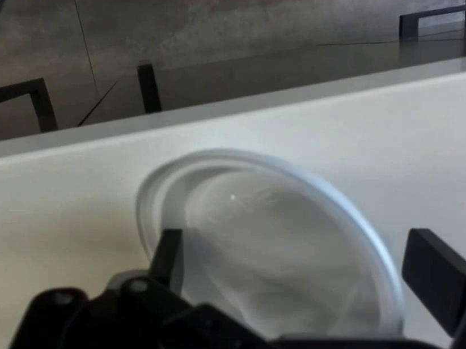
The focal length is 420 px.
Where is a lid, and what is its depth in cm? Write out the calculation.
Location: (288, 263)
Opposite edges: (143, 243), (382, 243)
Size in pixels = 382 - 143 = 239 px
Physical size: about 9.4 cm
Depth = focal length * physical size / size in pixels = 420 * 9.4 / 239 = 16.5 cm
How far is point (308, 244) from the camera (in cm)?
16.6
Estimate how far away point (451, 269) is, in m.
0.13
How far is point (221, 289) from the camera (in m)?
0.17
